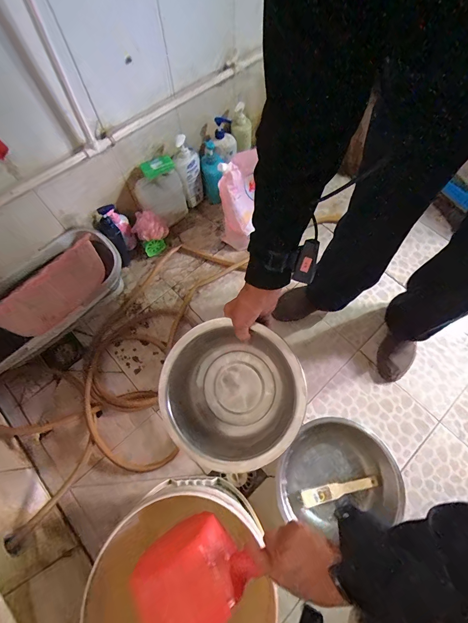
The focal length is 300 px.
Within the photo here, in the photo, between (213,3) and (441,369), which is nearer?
(213,3)

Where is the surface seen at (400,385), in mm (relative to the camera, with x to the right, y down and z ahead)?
(528, 234, 950)

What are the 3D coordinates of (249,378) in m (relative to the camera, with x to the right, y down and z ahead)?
(0.036, 0.154, 0.683)

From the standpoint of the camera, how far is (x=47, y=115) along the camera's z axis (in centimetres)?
80.4

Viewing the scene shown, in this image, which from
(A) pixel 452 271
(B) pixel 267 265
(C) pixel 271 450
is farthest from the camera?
(A) pixel 452 271

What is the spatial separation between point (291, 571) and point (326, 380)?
1.971 feet

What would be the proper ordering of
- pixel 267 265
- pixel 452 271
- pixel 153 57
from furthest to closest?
pixel 153 57 → pixel 452 271 → pixel 267 265

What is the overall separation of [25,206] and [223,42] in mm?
758

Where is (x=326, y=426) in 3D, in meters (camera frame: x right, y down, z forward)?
(0.263, 0.327, 0.854)

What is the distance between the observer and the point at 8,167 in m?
0.612

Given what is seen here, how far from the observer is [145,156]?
3.193 ft

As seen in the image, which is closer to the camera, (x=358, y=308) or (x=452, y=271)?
(x=452, y=271)

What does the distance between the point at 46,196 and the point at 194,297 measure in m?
0.520

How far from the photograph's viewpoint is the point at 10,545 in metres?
0.625

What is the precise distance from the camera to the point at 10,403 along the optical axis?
0.881 m

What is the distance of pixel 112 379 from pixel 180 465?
0.329m

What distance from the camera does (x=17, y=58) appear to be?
0.564m

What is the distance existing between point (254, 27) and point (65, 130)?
0.678 meters

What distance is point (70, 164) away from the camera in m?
0.805

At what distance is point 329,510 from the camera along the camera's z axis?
2.623ft

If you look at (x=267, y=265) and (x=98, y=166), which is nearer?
(x=267, y=265)

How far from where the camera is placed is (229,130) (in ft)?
3.735

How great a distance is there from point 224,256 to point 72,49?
686 mm
